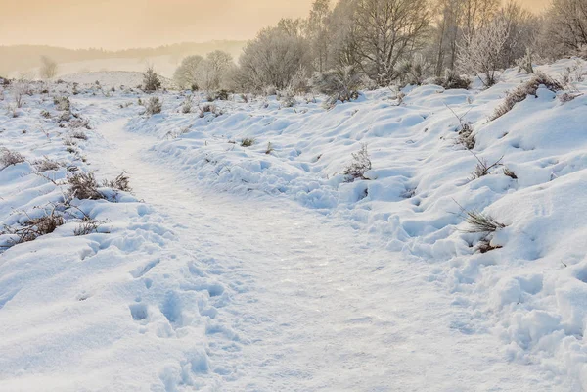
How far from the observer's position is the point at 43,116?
14.0m

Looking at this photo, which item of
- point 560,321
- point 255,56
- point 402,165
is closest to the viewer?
point 560,321

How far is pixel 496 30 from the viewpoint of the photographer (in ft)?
27.7

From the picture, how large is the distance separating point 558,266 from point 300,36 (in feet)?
122

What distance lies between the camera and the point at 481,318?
9.01 feet

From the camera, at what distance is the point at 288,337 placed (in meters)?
2.72

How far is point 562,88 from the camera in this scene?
581 cm

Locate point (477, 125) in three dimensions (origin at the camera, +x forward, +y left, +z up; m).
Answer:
(6.14, -3.21, 1.22)

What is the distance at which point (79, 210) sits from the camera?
455 centimetres

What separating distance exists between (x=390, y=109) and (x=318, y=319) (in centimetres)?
698

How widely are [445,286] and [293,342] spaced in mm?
1528

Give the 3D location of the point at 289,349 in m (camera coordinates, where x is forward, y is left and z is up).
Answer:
(2.59, 0.03, -1.12)

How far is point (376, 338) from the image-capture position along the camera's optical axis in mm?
2652

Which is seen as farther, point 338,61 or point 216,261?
point 338,61

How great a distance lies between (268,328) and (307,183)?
3517 mm

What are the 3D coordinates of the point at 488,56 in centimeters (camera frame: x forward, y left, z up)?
(928, -513, 366)

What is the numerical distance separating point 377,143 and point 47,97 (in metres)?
19.5

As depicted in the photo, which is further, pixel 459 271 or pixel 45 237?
pixel 45 237

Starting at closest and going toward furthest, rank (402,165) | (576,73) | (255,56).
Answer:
(402,165)
(576,73)
(255,56)

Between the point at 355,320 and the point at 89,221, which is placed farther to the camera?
the point at 89,221

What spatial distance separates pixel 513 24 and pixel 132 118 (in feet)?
92.4

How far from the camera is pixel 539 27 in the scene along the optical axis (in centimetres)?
2236

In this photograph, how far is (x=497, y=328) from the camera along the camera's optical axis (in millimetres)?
2592
